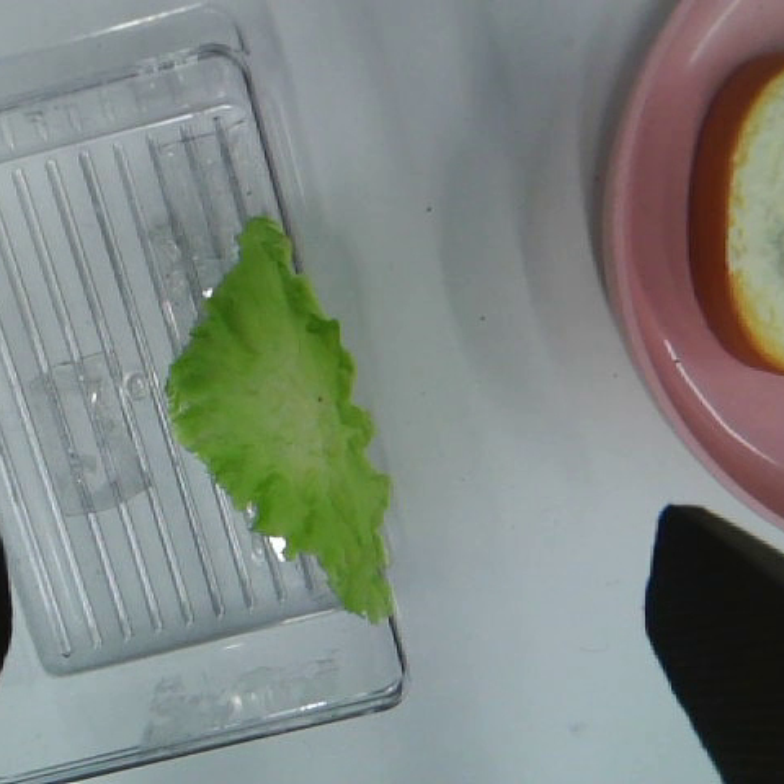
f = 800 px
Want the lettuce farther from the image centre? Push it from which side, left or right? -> Right
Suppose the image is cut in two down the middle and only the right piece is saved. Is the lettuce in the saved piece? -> No
